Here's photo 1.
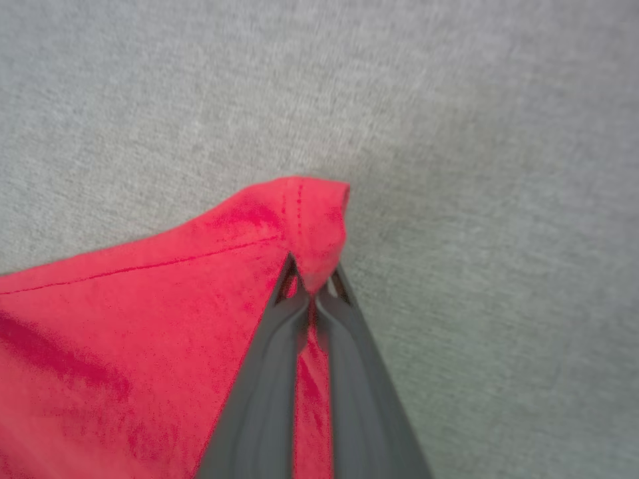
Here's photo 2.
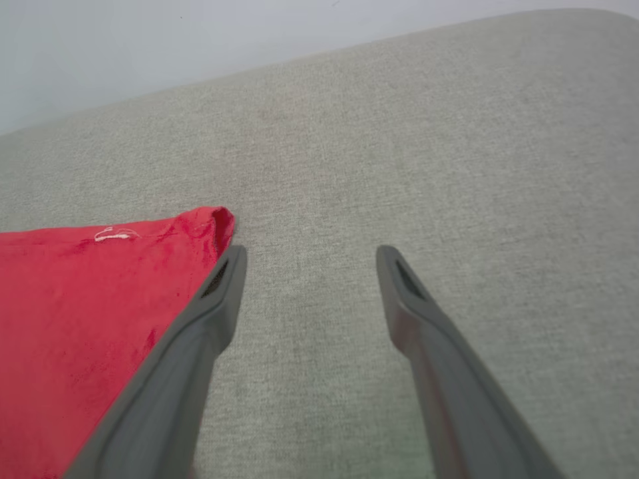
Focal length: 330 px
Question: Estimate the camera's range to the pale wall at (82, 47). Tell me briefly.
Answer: I'd say 42.6 centimeters.

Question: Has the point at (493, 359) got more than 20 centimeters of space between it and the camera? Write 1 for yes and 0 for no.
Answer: 0

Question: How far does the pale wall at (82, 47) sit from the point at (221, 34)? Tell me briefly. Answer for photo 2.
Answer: Around 19.8 centimeters, point to point.

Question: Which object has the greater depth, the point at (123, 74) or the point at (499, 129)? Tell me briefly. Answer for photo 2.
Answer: I think the point at (123, 74).

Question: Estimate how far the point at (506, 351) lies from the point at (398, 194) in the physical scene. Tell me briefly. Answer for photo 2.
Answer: It comes to 9.6 centimeters.

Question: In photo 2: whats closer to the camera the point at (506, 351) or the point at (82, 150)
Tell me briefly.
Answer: The point at (506, 351) is closest.

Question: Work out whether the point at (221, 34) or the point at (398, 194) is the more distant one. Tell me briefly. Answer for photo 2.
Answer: That's the point at (221, 34).

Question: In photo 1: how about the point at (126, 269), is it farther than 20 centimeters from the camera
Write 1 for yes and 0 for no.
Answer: 0

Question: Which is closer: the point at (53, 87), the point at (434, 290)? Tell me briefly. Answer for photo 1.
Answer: The point at (434, 290) is the nearer one.

